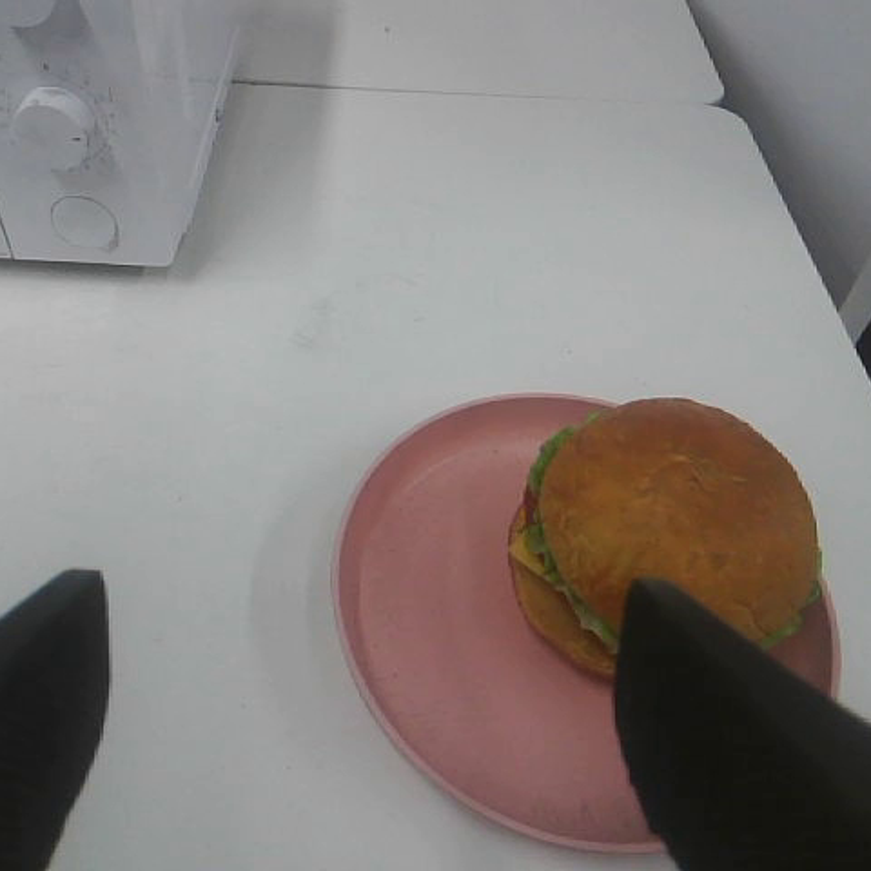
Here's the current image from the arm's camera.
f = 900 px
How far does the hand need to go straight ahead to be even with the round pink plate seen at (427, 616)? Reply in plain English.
22.8 cm ahead.
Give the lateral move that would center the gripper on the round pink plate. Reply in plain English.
2.9 cm right, roughly.
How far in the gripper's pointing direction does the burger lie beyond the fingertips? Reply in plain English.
17.6 cm.
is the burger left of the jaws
no
